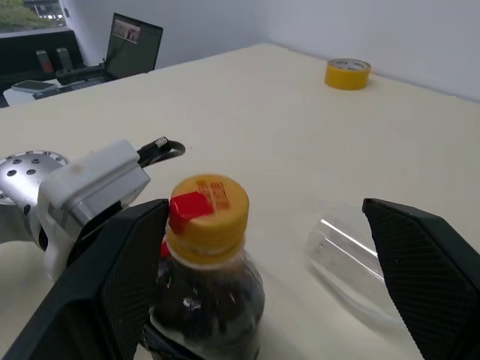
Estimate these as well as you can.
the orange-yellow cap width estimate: 27 millimetres
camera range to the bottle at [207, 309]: 121 millimetres
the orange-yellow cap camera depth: 106 millimetres
